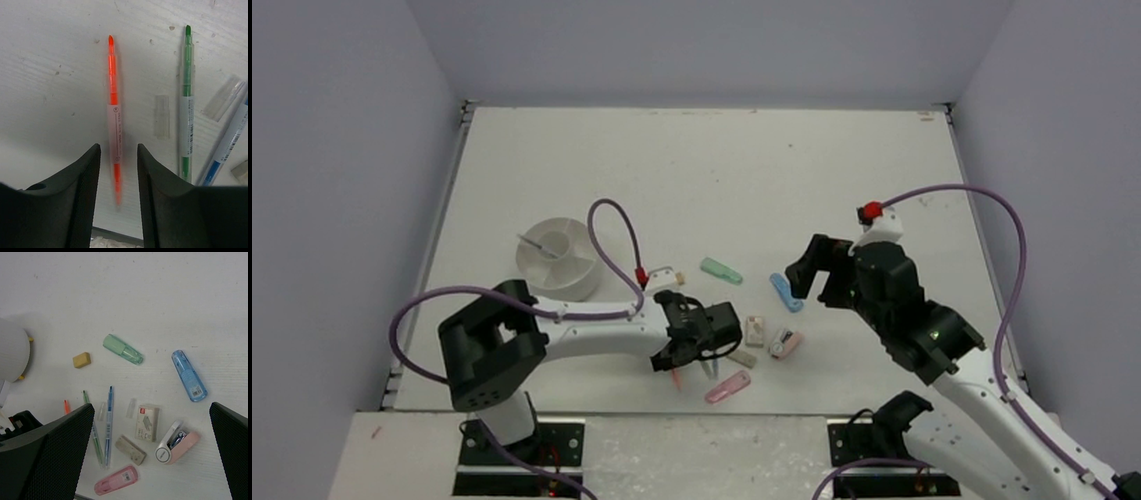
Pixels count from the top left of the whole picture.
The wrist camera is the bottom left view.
- the blue marker at pixel [189, 375] - width: 0.9 in
- the tan eraser at pixel [81, 360] z-depth: 15.3 in
- the blue marker at pixel [189, 375] length: 3.4 in
- the blue marker at pixel [189, 375] distance to camera: 11.9 in
